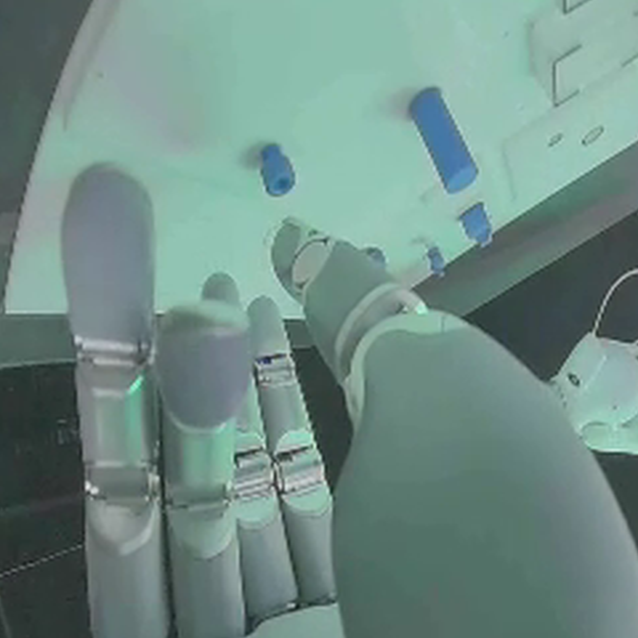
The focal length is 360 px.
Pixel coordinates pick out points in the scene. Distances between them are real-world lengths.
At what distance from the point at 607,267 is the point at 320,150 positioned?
74.8 centimetres

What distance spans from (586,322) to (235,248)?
2.482ft

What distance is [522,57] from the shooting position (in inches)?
6.18

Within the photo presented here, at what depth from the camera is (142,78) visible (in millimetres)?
107

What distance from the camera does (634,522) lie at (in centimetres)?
77.3

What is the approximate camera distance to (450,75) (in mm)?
159

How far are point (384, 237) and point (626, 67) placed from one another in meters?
0.212

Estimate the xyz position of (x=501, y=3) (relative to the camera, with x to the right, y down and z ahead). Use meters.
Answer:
(0.075, -0.116, 0.127)

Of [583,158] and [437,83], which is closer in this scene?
[437,83]

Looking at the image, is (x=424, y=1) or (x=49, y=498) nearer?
(x=424, y=1)

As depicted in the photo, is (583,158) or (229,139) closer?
(229,139)

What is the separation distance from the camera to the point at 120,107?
110mm

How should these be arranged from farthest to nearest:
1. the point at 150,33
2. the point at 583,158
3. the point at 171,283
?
the point at 583,158
the point at 171,283
the point at 150,33

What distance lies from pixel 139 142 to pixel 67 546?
0.704 meters

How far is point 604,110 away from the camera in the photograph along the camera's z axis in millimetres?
214

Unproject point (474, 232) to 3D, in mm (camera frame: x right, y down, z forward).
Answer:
(124, -59, 274)

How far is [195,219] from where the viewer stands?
0.178m

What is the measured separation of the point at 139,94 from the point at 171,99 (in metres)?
0.012

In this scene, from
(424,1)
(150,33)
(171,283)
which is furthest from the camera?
(171,283)

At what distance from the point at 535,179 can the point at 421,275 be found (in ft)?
0.495

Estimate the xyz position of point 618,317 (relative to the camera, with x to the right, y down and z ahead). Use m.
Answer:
(0.635, -0.026, 0.604)

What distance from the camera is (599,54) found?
0.444 feet

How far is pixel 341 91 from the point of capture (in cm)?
14.9
